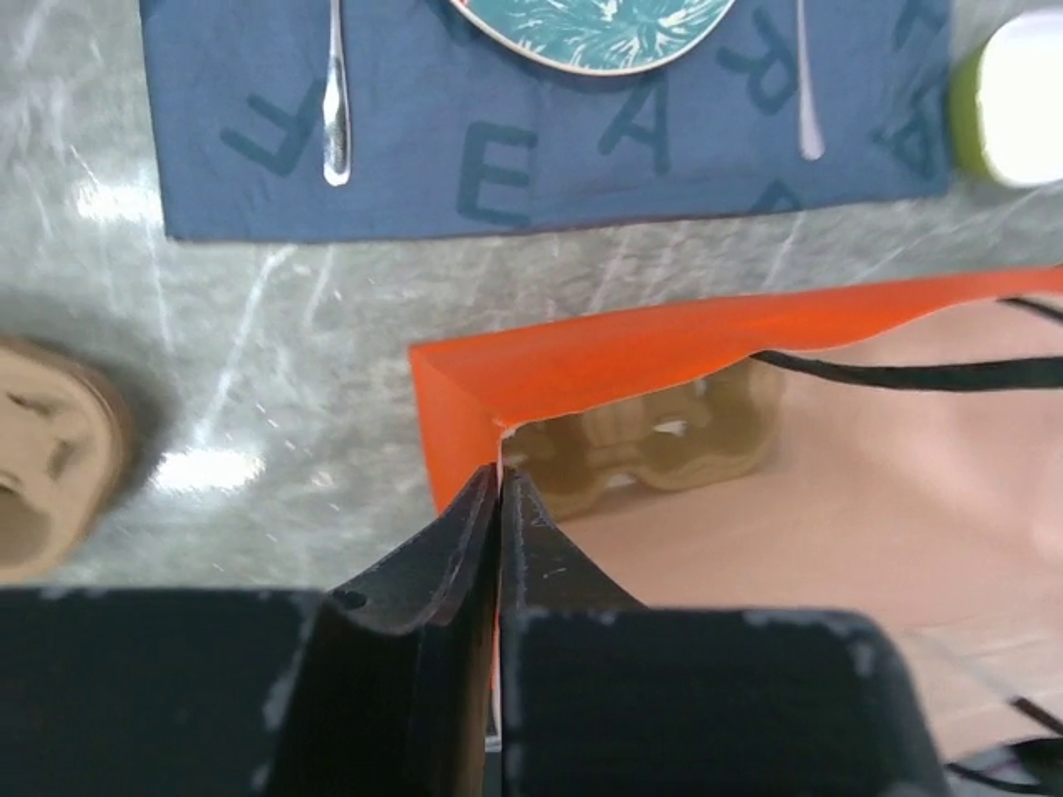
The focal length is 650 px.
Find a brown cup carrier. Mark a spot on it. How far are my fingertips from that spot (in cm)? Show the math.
Where the fingertips would meet: pixel (503, 480), depth ≈ 14.9 cm
Brown cup carrier: pixel (63, 419), depth ≈ 31.7 cm
Ahead = object depth - fingertip depth = 31.7 - 14.9 = 16.8 cm
Right of the fingertips ≈ -22.3 cm
Down from the fingertips ≈ -1.0 cm
Distance = sqrt(ahead^2 + right^2 + down^2) = sqrt(16.8^2 + (-22.3)^2 + (-1.0)^2) = 27.9 cm
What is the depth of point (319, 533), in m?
0.38
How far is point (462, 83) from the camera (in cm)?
36.3
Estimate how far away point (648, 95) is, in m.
0.39
